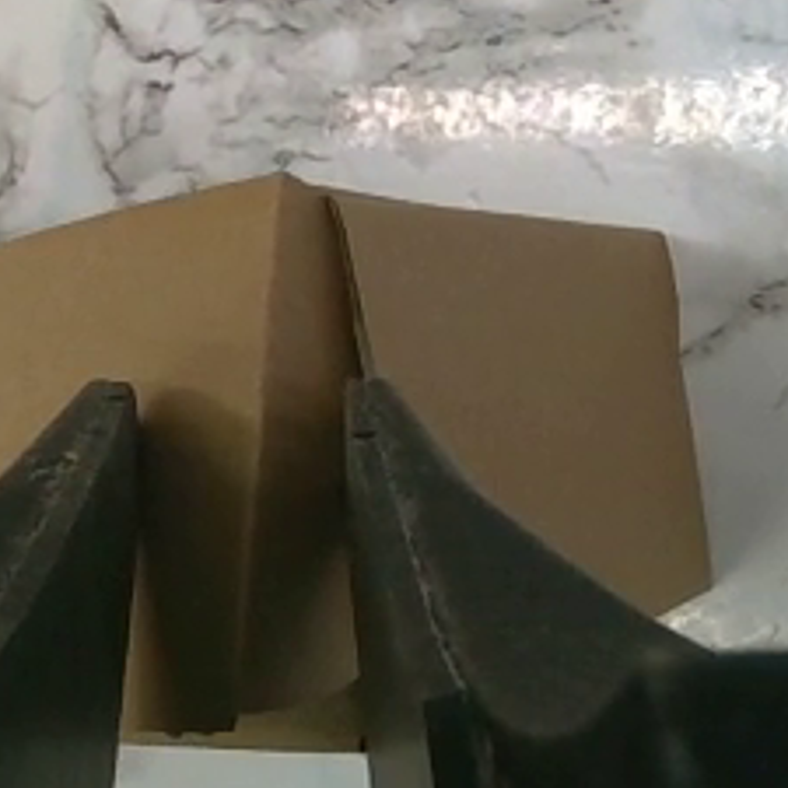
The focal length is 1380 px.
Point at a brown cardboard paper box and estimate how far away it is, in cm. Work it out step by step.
Location: (239, 299)
Endpoints: (227, 187), (227, 730)
Apparent span = 730 − 187 = 543 px
Actual span ≈ 5.7 cm
Distance = focal length × actual span ÷ apparent span = 1380 × 5.7 ÷ 543 = 14.5 cm
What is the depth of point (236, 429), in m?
0.142
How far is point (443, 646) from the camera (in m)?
0.080
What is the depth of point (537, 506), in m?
0.181
